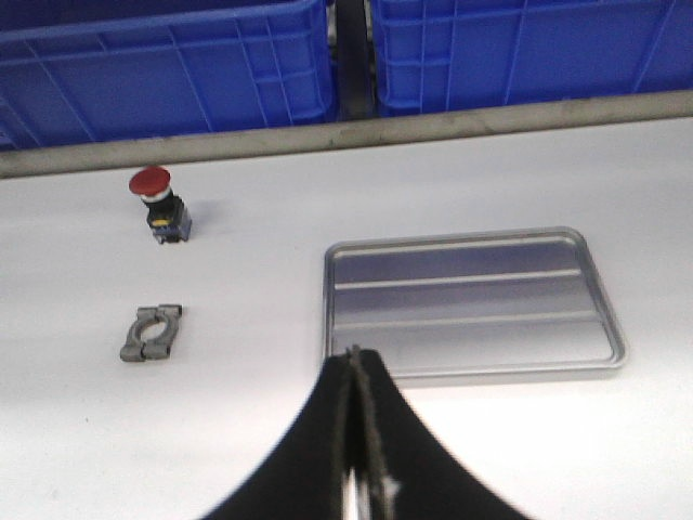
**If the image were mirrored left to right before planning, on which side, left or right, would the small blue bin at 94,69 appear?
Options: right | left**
right

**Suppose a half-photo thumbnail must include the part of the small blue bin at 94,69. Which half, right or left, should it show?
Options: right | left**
left

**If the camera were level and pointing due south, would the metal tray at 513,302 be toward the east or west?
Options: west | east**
west

